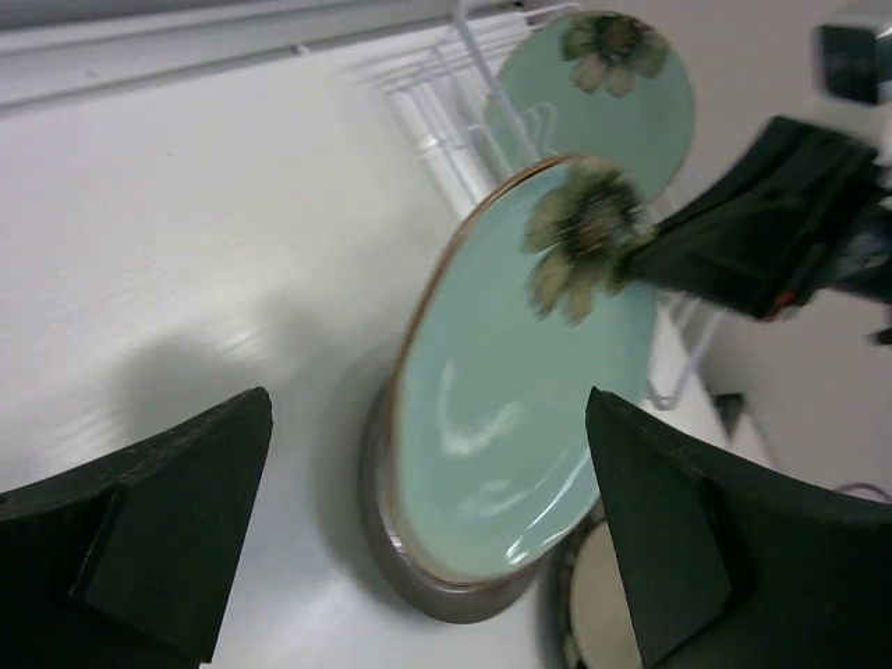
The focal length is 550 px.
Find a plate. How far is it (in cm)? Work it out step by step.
Pixel: (611, 82)
Edges: (513, 51), (692, 132)
Span in the image = √((692 − 513)² + (132 − 51)²) = 196 px
Real span ≈ 18.5 cm
Depth = focal length × real span ÷ span in the image = 550 × 18.5 ÷ 196 = 51.9 cm
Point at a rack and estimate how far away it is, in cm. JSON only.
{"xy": [438, 89], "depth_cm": 55.4}
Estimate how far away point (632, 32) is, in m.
0.488
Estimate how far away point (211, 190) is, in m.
0.373
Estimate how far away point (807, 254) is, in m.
0.280
